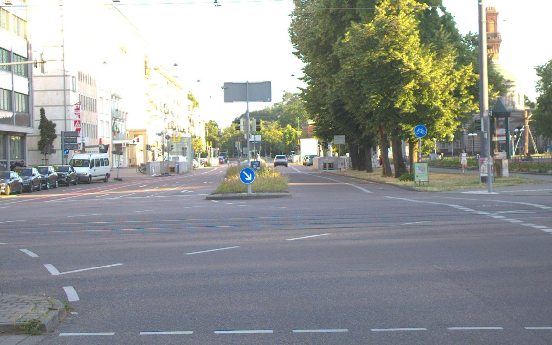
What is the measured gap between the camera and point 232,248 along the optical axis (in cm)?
1831

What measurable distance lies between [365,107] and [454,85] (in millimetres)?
13993

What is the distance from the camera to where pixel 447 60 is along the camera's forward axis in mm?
60517

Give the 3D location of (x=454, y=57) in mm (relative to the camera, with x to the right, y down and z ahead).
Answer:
(9506, -6093, 59114)

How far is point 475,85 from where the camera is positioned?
61.7m

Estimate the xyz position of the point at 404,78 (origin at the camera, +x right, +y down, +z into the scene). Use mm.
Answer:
(6824, -4944, 58825)

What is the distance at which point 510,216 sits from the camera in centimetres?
2475

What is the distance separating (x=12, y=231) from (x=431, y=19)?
156 ft

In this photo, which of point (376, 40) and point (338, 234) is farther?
point (376, 40)

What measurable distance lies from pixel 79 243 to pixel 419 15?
1624 inches

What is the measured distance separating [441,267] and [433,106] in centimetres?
4417

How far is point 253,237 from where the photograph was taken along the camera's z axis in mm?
20800

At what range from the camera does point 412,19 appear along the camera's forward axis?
58.0 m

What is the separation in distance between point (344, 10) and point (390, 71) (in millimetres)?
9681

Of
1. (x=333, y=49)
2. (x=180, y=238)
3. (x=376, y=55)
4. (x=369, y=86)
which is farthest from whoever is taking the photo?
(x=333, y=49)

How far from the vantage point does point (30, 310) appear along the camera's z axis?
10.8m

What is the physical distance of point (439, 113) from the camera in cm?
5771

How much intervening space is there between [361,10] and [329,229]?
4733 cm

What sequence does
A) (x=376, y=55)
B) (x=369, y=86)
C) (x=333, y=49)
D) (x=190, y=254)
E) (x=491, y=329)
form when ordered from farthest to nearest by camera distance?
(x=333, y=49)
(x=369, y=86)
(x=376, y=55)
(x=190, y=254)
(x=491, y=329)

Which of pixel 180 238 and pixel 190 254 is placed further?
pixel 180 238

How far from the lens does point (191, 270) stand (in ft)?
50.2

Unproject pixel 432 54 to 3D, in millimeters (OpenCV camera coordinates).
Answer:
(8525, -6407, 60337)

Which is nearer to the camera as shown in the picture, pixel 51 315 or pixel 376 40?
pixel 51 315
